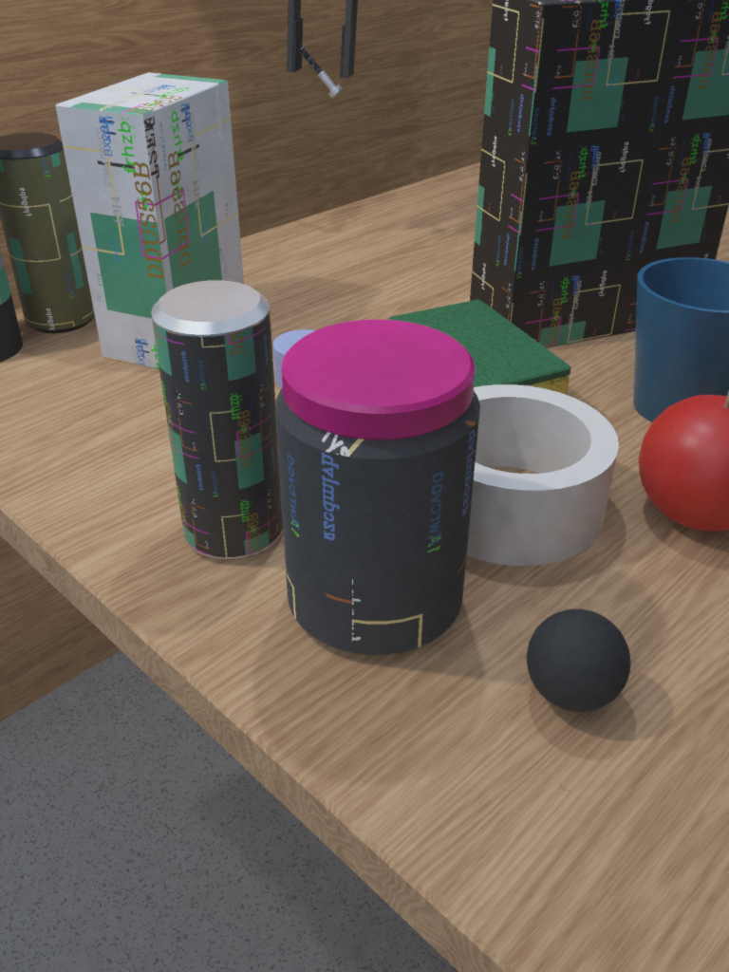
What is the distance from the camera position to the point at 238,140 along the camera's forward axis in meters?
1.112

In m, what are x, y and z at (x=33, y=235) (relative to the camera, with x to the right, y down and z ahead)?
(-0.232, -0.175, 0.626)

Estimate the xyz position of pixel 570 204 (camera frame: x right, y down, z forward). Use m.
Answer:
(0.138, -0.188, 0.596)

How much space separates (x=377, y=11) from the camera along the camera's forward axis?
1.182 meters

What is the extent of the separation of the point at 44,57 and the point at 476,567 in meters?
0.754

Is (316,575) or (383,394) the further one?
(316,575)

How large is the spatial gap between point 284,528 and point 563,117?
0.337 meters

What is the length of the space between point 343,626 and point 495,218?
349 mm

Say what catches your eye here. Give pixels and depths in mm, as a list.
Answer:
- can [43, 233]: 627 mm
- cup [681, 333]: 523 mm

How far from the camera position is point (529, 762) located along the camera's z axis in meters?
0.362

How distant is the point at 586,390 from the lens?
1.992ft

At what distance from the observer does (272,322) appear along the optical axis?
69.2 centimetres

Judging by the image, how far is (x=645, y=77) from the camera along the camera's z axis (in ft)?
1.853

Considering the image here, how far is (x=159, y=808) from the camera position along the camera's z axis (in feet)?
3.693

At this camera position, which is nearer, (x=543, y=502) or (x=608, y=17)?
(x=543, y=502)

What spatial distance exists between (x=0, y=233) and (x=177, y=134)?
1.555 feet

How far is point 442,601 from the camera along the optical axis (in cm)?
39.8

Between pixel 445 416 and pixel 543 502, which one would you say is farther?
pixel 543 502
